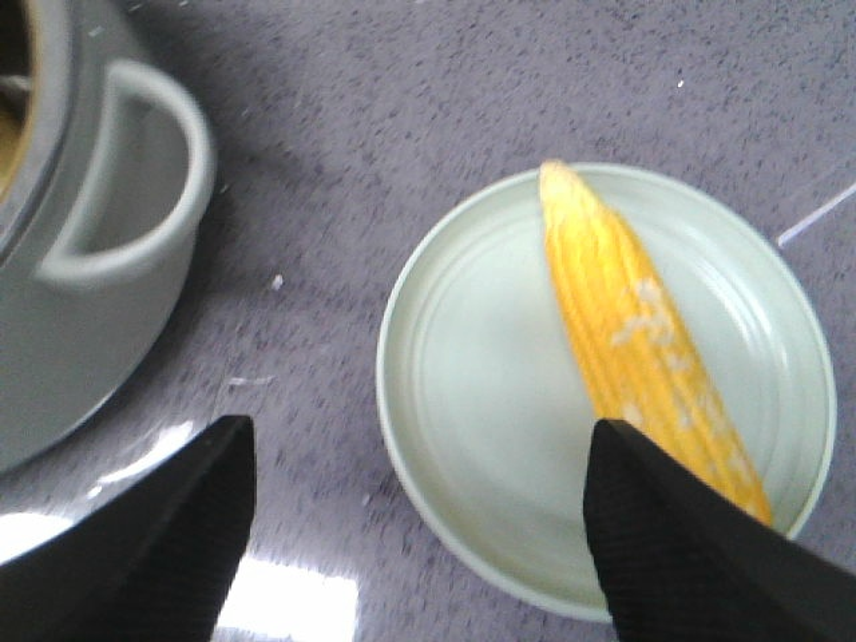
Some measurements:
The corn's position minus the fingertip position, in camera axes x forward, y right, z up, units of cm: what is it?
(13.8, 8.4, 0.0)

